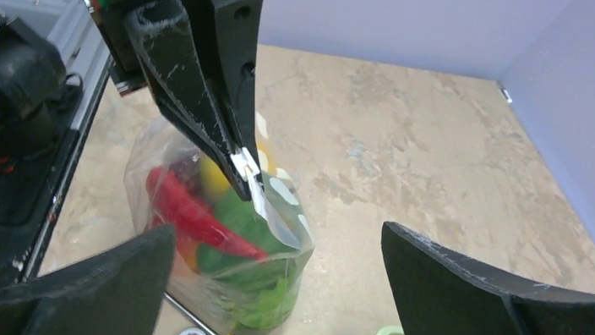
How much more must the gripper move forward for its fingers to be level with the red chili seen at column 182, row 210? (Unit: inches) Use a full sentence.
The approach depth from the fingertips to the red chili seen at column 182, row 210 is about 3.3 in.

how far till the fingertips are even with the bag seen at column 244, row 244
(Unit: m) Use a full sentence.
Along the tool axis, the bag seen at column 244, row 244 sits beyond the tool tip by 0.054 m.

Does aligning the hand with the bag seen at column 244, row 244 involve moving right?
no

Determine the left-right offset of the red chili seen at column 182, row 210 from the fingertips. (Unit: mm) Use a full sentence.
Relative to the jaws, the side-to-side position of the red chili seen at column 182, row 210 is 71 mm left.

